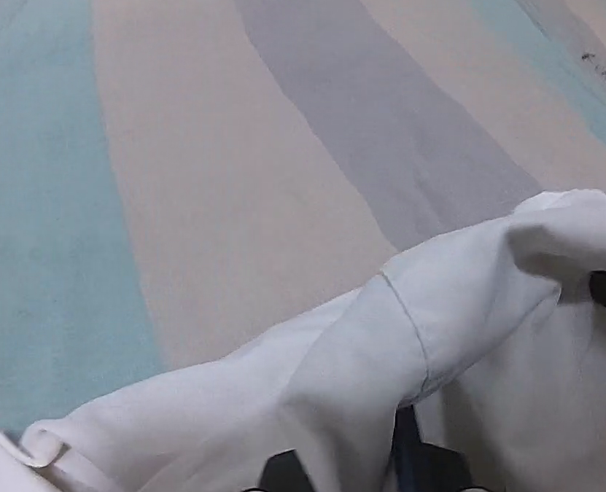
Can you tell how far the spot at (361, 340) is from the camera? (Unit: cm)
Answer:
Roughly 11.7 cm
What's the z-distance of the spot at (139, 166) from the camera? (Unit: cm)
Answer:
Roughly 28.6 cm
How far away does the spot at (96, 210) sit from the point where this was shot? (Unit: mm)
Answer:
Roughly 262 mm
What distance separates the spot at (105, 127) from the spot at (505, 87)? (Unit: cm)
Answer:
Roughly 36.9 cm
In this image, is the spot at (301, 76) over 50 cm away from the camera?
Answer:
No
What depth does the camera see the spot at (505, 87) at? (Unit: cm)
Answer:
Roughly 40.9 cm
